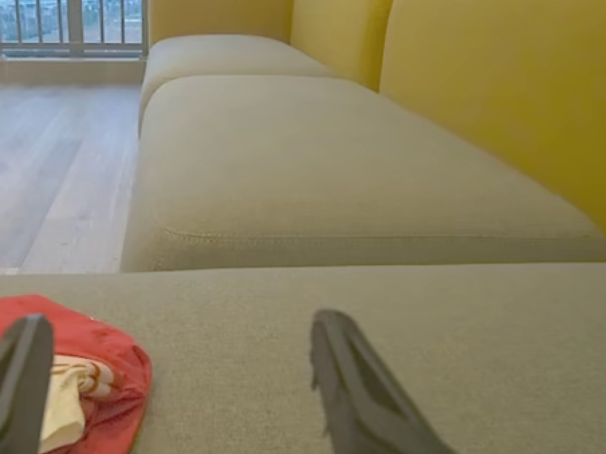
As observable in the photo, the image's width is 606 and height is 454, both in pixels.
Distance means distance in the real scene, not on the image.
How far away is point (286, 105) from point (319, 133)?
0.239m

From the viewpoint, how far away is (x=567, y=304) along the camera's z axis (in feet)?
1.659

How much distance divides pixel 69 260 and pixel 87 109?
1.807 metres

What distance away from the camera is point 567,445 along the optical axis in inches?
13.79

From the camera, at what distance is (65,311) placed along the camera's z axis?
395 mm

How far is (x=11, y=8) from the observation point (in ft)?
12.498

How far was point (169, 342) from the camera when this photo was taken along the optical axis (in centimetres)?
41.1

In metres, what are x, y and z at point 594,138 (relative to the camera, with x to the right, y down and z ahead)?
(0.372, -0.112, 0.939)

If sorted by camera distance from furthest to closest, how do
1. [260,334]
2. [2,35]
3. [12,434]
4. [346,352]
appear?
1. [2,35]
2. [260,334]
3. [346,352]
4. [12,434]

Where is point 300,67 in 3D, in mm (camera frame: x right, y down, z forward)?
(-13, -471, 2014)

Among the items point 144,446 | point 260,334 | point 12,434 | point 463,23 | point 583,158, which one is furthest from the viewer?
point 463,23

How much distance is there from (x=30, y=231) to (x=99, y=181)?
0.466 m

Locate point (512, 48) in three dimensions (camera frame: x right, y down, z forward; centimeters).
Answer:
(33.2, -28.7, 116.1)

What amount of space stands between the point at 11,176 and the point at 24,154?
0.251m

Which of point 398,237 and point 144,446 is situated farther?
point 398,237

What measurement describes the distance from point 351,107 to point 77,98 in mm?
2387

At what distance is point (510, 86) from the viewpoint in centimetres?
116.8

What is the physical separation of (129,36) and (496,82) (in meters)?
3.226

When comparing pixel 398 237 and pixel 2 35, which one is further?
pixel 2 35

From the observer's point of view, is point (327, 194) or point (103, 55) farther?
point (103, 55)

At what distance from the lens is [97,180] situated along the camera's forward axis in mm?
2035

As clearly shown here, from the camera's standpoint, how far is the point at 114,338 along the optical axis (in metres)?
0.368

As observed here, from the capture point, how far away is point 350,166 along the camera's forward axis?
0.900m
